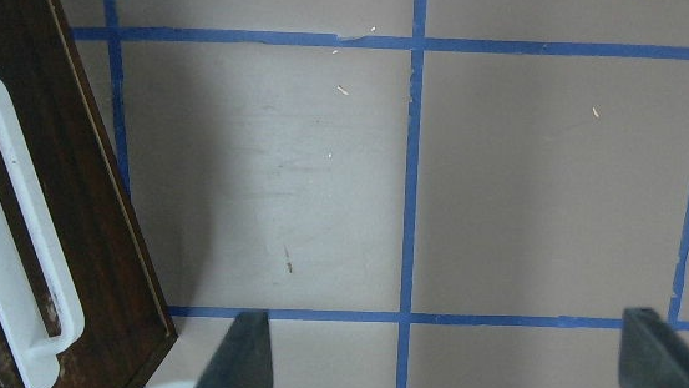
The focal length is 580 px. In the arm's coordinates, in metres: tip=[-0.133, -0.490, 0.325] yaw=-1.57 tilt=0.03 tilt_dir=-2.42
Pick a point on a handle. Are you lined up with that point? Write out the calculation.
Handle: pixel (34, 349)
Going straight down, the gripper lands at: (417, 139)
Offset right in the picture ~ -0.219 m
Offset up in the picture ~ -0.088 m
Picture right, in the arm's axes = (cos(yaw), sin(yaw)) = (cos(-1.57), sin(-1.57)) = (0.001, -1.000)
Picture up, in the arm's axes = (-sin(yaw), cos(yaw)) = (1.000, 0.001)
Move = offset right * picture right + offset up * picture up = -0.219 * (0.001, -1.000) + (-0.088) * (1.000, 0.001) = (-0.088, 0.219) m
Target = tip + move = (-0.133, -0.490) + (-0.088, 0.219) = (-0.221, -0.271) m
Length of the move = sqrt((-0.088)**2 + 0.219**2) = 0.236 m
Lined up (within 0.02 m)? 0.236 >= 0.02, so no
